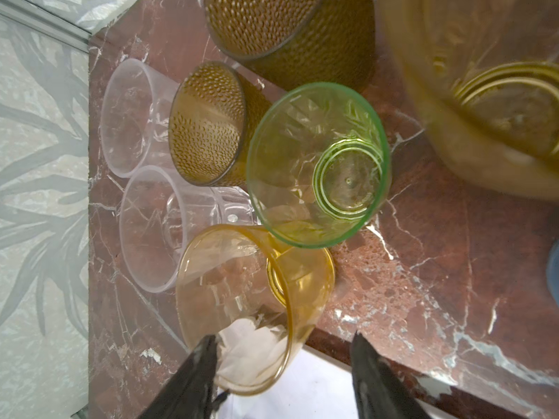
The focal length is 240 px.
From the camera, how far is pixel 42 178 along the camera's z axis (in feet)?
1.474

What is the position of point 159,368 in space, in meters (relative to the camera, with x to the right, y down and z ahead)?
(-0.163, 0.202, 0.321)

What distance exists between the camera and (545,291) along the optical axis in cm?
12.6

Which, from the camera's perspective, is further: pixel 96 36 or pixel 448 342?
pixel 96 36

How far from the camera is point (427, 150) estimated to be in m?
0.154

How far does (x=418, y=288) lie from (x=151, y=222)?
32.0 centimetres

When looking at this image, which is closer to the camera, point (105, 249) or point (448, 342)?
point (448, 342)

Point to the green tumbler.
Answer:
[316, 163]

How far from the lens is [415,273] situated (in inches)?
6.24

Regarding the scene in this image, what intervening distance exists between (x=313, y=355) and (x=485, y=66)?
0.715 ft

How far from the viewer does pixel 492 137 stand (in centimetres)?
13.7

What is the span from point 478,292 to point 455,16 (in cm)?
15.7

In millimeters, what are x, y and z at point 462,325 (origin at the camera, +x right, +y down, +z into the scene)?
(112, 67, 145)

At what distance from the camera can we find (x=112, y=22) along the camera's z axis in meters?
0.385

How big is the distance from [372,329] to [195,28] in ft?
1.110

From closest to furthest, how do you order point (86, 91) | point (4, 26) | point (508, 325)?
point (508, 325) → point (4, 26) → point (86, 91)

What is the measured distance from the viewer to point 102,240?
410 millimetres

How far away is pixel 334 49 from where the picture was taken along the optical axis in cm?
11.2
